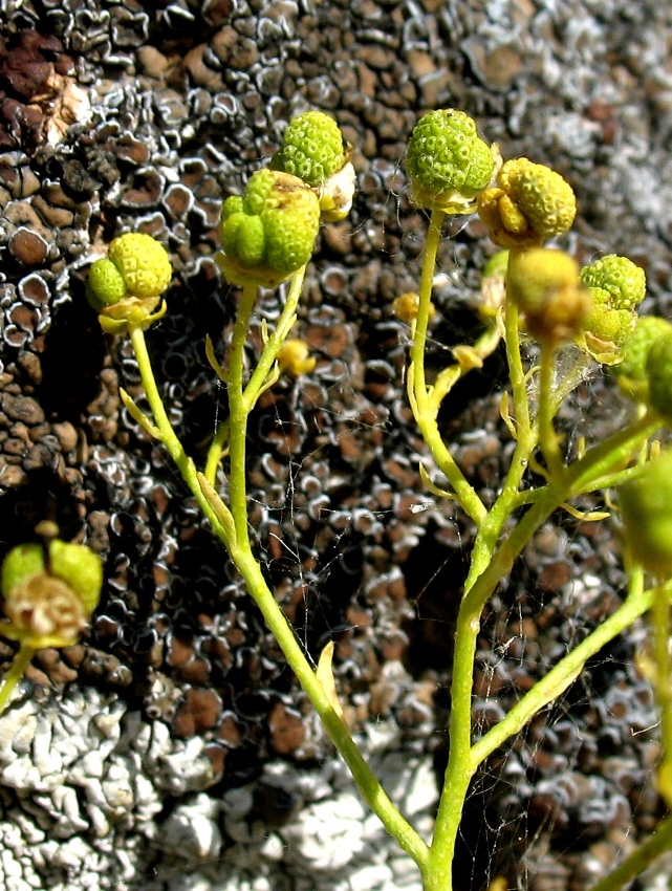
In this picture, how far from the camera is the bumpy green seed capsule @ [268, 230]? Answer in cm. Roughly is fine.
5 centimetres
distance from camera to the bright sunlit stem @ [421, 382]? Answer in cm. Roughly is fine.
6 centimetres
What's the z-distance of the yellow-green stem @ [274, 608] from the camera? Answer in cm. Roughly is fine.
5 centimetres
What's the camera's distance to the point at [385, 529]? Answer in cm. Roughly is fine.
7 centimetres
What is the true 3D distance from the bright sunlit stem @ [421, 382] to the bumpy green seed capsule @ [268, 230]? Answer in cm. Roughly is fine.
1 centimetre
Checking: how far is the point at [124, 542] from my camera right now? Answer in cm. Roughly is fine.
6 centimetres
